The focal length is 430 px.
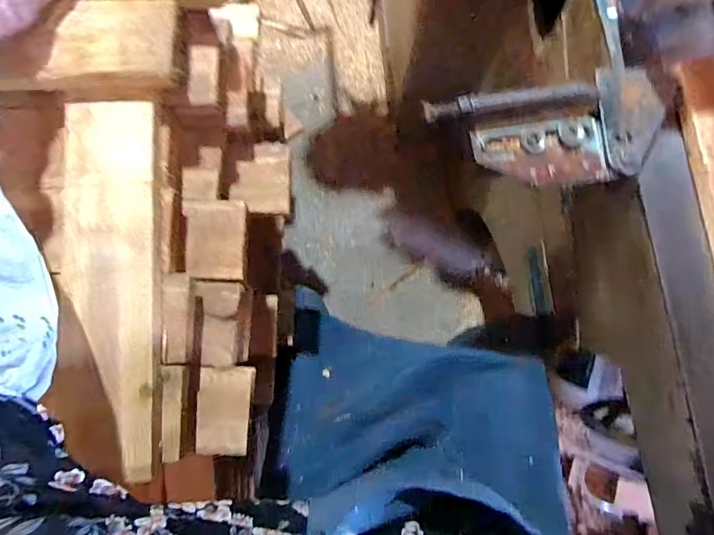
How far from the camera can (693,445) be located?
1.431 feet

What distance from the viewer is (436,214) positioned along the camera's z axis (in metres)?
1.353

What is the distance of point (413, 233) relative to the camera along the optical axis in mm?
1353

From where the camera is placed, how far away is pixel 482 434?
62.6 centimetres

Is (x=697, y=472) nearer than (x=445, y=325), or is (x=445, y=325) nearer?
(x=697, y=472)

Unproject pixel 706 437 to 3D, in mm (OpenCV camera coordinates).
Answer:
(366, 178, 453)

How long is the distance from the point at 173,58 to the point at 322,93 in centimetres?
112.7

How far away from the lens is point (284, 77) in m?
1.442

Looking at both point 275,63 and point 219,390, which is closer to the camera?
point 219,390

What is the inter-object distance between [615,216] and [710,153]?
11.0 cm

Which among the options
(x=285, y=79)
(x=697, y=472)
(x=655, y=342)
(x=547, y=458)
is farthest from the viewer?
(x=285, y=79)

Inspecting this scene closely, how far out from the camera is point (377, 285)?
1319mm

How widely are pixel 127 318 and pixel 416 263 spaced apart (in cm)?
103.1

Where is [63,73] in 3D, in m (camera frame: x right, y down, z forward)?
(-0.264, -0.174, 0.388)

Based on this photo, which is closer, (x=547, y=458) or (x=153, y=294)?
(x=153, y=294)

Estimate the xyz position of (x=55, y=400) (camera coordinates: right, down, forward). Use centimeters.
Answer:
(-24.7, 10.9, 35.4)

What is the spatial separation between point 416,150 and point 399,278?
39.4 centimetres

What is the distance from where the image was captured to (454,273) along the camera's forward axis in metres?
1.323

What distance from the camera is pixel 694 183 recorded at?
1.587 ft

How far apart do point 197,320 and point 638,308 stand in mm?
490

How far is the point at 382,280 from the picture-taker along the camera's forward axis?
52.13 inches

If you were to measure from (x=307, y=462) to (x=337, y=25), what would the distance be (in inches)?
57.37

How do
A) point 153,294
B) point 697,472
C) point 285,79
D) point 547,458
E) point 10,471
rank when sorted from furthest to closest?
point 285,79 → point 547,458 → point 697,472 → point 153,294 → point 10,471
